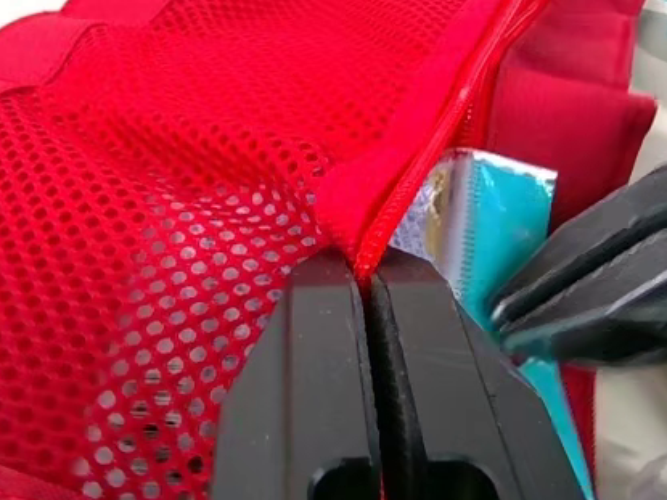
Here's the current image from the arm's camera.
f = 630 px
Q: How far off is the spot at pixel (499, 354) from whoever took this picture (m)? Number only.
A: 0.069
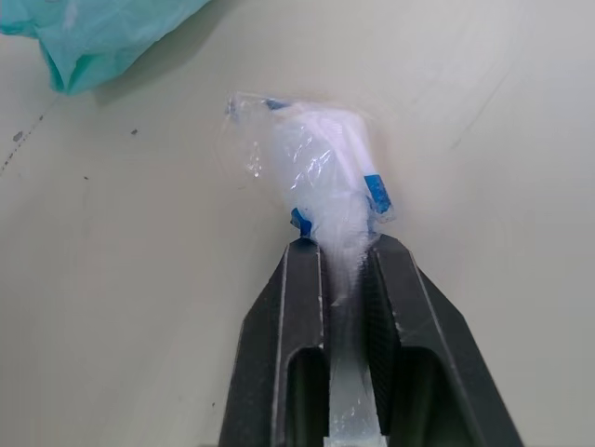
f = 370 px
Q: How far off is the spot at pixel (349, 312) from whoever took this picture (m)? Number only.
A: 0.077
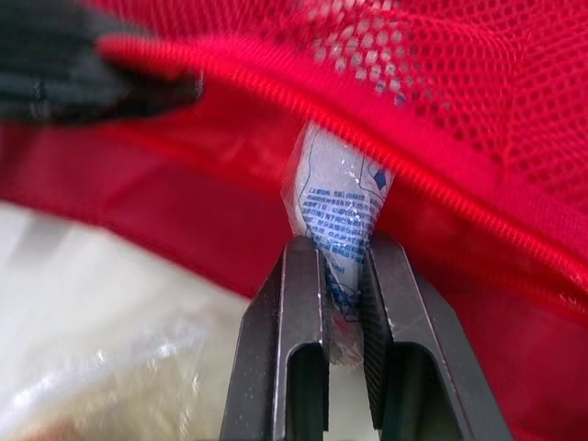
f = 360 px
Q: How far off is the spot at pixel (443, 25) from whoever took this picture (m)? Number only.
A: 0.093
